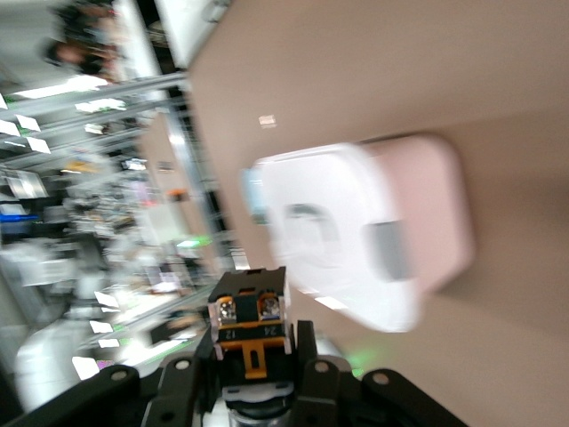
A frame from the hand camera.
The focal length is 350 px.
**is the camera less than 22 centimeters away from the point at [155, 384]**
Yes

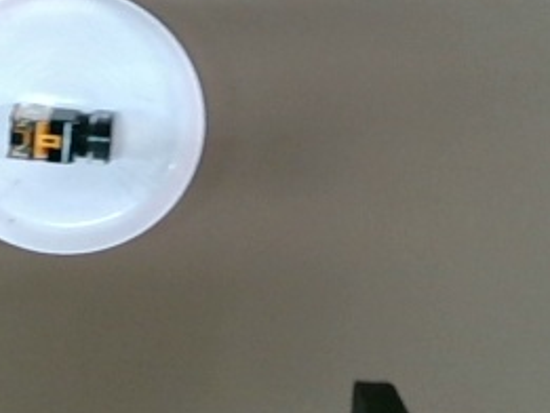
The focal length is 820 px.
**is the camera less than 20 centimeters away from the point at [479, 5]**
No

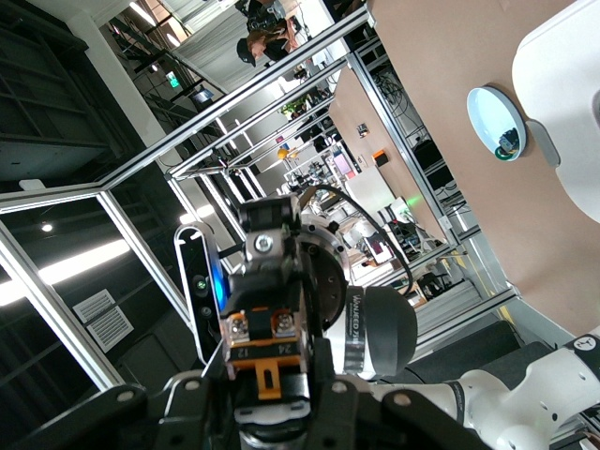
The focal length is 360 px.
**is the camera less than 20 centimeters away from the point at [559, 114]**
No

